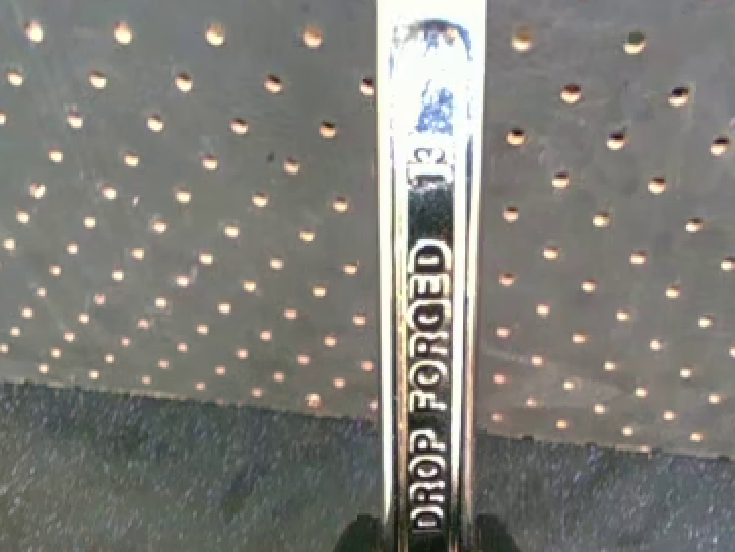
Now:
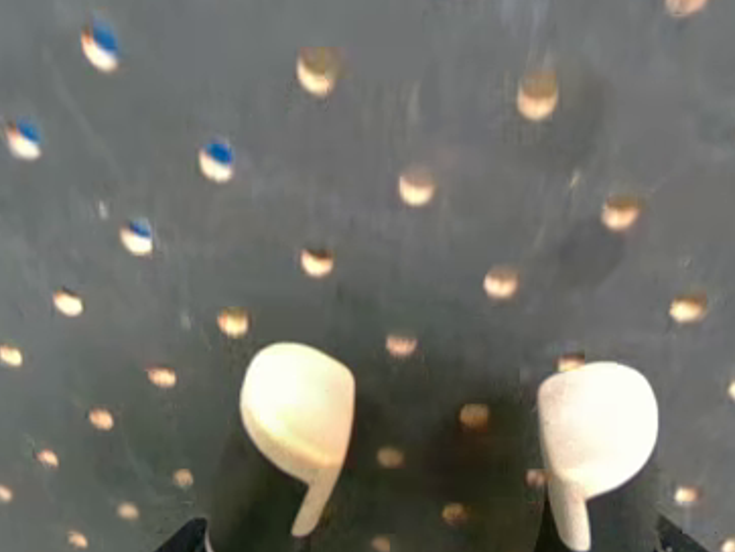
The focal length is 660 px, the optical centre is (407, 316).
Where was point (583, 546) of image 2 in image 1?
moved
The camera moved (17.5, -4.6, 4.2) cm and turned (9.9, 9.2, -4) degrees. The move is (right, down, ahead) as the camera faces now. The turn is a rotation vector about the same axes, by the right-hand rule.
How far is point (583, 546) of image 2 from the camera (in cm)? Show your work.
Same point in image 1: it moved, so can't triangulate
Estimated depth ~ 7.5 cm
